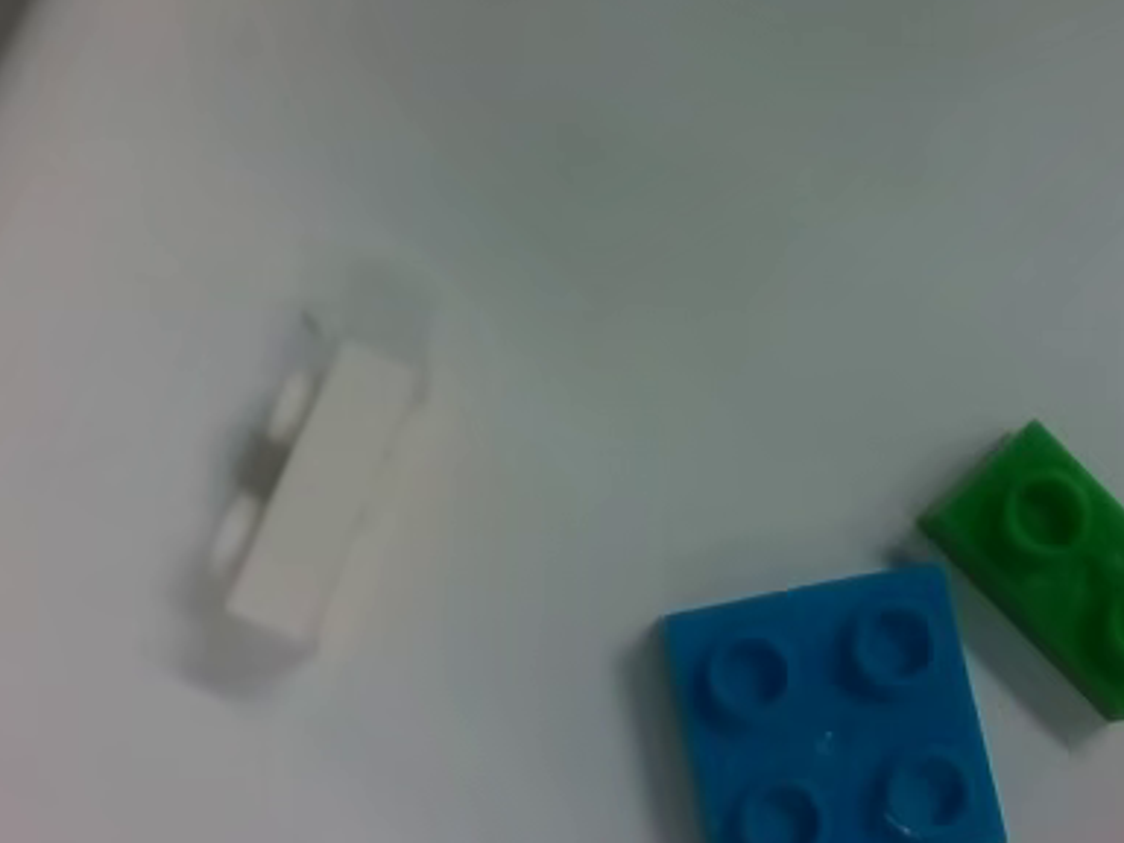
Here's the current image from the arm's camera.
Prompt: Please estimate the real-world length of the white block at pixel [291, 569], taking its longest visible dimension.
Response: about 0.033 meters

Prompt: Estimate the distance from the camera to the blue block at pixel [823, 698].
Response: about 0.188 meters

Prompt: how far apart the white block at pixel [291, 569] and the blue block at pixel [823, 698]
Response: about 0.057 meters

